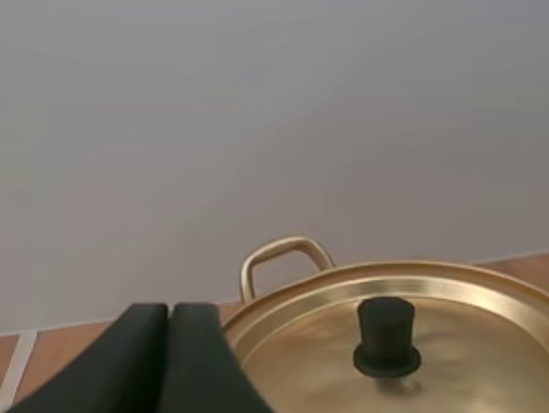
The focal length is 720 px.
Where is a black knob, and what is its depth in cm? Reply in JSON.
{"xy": [385, 353], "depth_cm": 28.4}
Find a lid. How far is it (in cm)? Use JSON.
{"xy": [443, 380], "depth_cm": 27.8}
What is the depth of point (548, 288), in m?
0.466
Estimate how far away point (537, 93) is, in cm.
47.0
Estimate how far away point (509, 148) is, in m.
0.482
